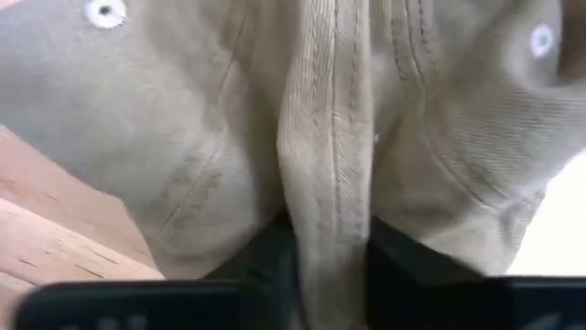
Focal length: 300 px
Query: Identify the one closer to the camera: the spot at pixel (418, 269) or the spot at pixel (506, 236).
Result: The spot at pixel (418, 269).
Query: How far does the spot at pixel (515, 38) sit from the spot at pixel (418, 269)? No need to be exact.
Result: Roughly 3 inches.
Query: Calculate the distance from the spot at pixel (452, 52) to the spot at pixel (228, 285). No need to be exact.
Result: Roughly 4 inches.
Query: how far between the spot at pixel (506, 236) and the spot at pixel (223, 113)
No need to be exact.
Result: Roughly 5 inches.
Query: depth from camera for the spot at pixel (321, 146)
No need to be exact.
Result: Roughly 3 inches.
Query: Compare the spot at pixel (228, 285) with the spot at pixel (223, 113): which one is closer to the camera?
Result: The spot at pixel (228, 285).
